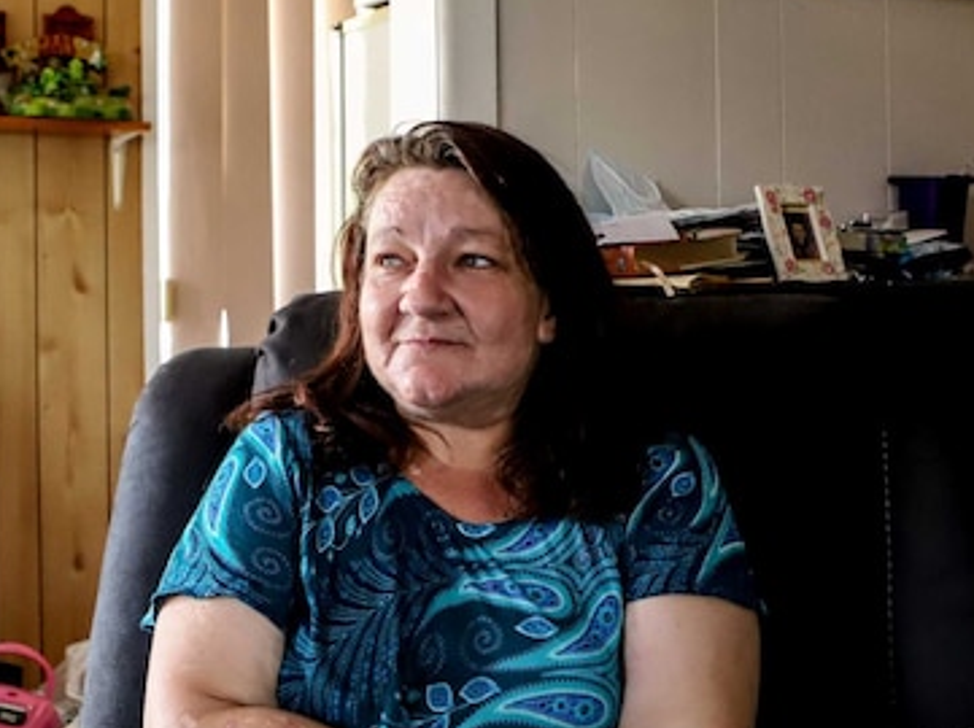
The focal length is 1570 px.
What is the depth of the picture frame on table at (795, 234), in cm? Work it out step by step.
Edge pixels: (801, 187), (801, 282)
Physical size ≈ 12.2 cm
Apparent size = 282 - 187 = 95 px
Distance from the camera = focal length · physical size / apparent size = 1570 · 12.2 / 95 = 201.6 cm
